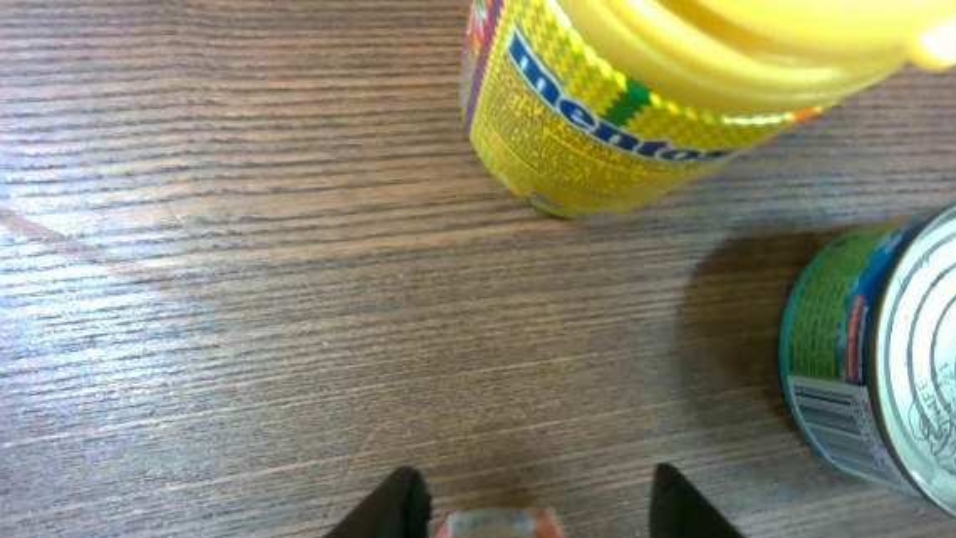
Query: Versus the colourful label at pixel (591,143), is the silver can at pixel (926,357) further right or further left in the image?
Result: Right
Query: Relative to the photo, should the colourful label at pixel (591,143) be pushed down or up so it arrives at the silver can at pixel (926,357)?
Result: Down
